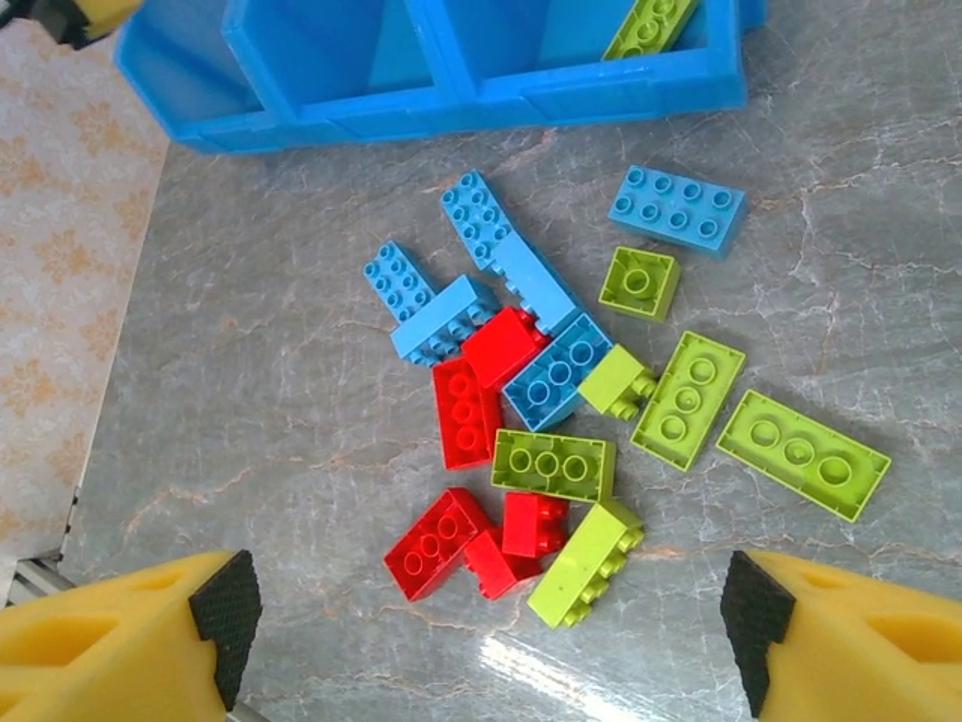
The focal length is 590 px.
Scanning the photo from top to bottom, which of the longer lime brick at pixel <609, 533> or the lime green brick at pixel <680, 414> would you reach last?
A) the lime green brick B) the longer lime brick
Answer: B
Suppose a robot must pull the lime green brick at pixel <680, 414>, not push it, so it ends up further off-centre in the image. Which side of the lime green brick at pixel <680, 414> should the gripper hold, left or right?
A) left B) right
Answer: B
